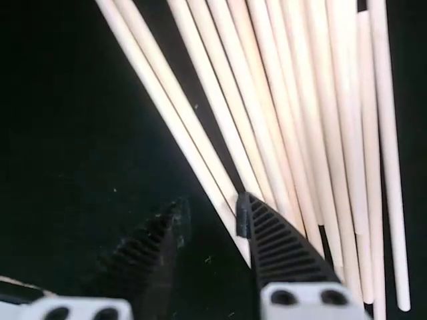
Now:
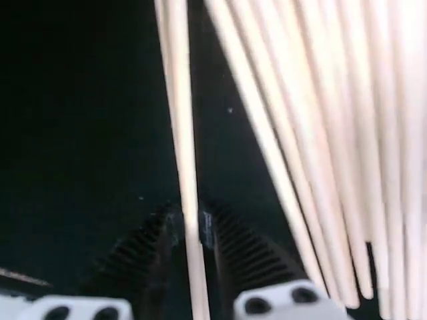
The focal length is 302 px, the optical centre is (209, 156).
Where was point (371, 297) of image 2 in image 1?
hidden
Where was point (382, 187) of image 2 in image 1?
[329, 169]
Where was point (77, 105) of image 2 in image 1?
[52, 97]
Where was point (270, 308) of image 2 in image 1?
moved
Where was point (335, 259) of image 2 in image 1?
hidden
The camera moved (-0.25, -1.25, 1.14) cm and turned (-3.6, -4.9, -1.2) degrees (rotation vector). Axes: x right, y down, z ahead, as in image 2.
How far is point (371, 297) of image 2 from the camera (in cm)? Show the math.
In image 1: hidden, so can't triangulate
Depth ≈ 13.8 cm
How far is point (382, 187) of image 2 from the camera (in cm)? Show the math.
In image 1: (329, 169)
Lens distortion: small
With the camera's turn undone = (329, 169) rotated by (3.6, 4.9, 1.2) degrees = (360, 153)
Parallax in y = 153 - 187 = -34 px
Pixels from centre = 153 - 156 = -3 px
Depth = (focal length × move down - pixels from centre × move ahead) / parallax = (302 × (-1.25) - (-3) × 1.14) / (-34) = (-377.5 - (-3.42)) / (-34) = -374.08 / (-34) = 11.0 cm
